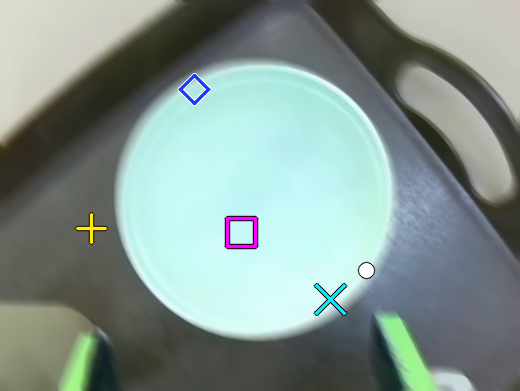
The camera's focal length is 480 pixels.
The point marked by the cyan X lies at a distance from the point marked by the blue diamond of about 104 mm.
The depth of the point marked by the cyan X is 185 mm.
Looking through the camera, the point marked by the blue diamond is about 202 mm away.
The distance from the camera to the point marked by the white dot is 184 mm.
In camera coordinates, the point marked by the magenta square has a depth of 235 mm.
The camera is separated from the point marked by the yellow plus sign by 254 mm.
